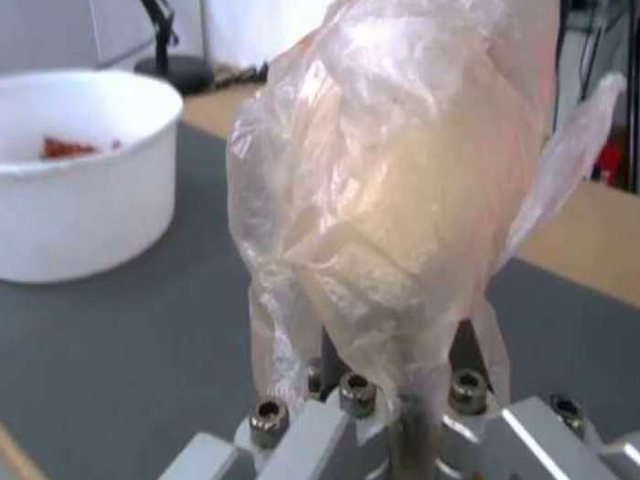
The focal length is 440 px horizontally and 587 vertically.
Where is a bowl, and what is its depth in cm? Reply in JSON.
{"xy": [34, 220], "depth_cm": 36.3}
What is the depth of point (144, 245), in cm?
43.1
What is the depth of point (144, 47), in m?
1.085
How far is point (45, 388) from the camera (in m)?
0.328
